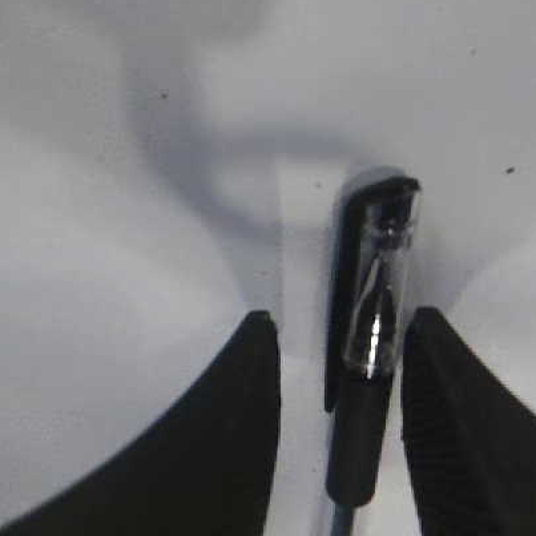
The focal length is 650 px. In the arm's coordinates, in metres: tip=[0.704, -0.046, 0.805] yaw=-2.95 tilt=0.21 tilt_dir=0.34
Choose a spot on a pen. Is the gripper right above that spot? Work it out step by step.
Pen: at (374, 323)
Going straight down, the gripper lands at: (335, 327)
Error right in the picture ≈ 0.008 m
Error up in the picture ≈ 0.003 m
Picture right, in the arm's axes = (cos(yaw), sin(yaw)) = (cos(-2.95), sin(-2.95)) = (-0.982, -0.190)
Picture up, in the arm's axes = (-sin(yaw), cos(yaw)) = (0.190, -0.982)
Move = error right × picture right + error up × picture up = 0.008 × (-0.982, -0.190) + 0.003 × (0.190, -0.982) = (-0.007, -0.004) m
Goal = tip + move = (0.704, -0.046) + (-0.007, -0.004) = (0.697, -0.050) m
Length of the move = √((-0.007)² + (-0.004)²) = 0.008 m
Lined up (within 0.02 m)? 0.008 < 0.02, so yes
